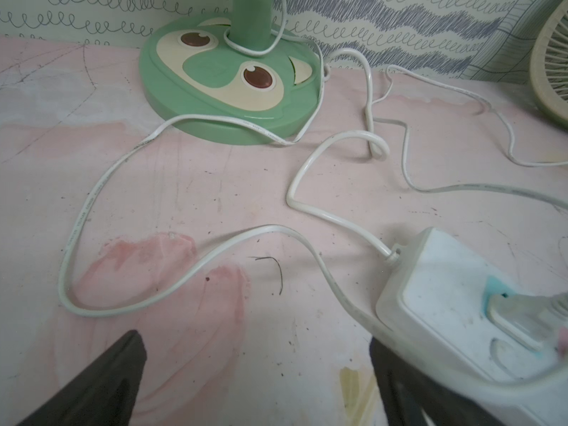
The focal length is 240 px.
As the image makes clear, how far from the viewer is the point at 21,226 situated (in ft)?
0.492

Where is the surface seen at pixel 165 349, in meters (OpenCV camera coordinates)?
(-0.069, 0.075, 0.134)

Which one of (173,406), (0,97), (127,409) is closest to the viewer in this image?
(127,409)

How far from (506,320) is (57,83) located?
0.441 meters

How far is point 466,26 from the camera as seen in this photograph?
1.394ft

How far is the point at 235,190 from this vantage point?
0.210 meters

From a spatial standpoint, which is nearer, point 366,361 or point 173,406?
point 173,406

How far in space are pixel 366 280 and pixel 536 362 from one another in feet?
0.306

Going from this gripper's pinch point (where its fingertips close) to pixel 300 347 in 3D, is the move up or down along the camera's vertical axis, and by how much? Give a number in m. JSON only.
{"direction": "down", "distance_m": 0.030}

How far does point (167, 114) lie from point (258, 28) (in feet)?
0.451

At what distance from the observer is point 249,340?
14.8cm

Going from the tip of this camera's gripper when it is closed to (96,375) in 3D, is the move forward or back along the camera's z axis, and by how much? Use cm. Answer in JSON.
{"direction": "back", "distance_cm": 3.0}

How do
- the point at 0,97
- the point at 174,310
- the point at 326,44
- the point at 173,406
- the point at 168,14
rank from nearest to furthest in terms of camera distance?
the point at 173,406 < the point at 174,310 < the point at 0,97 < the point at 168,14 < the point at 326,44

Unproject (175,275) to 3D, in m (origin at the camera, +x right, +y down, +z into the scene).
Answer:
(-0.075, 0.040, 0.157)

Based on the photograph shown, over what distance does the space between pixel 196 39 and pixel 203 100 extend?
0.101 metres

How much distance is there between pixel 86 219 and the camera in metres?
0.163

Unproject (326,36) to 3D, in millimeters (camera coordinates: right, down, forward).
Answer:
(64, -258, 377)

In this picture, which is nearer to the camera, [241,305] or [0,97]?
[241,305]

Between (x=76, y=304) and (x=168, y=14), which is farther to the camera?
(x=168, y=14)

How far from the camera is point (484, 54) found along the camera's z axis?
472 mm

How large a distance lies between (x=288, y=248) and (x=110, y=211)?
0.141 m

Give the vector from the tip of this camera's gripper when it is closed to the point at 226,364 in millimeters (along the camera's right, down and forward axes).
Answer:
(-24, 34, 42)

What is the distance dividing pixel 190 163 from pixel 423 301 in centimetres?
20.6

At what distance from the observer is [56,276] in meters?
0.139

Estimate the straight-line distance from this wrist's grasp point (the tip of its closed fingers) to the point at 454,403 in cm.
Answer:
6.1

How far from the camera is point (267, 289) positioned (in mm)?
167

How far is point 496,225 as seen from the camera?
25.9 cm
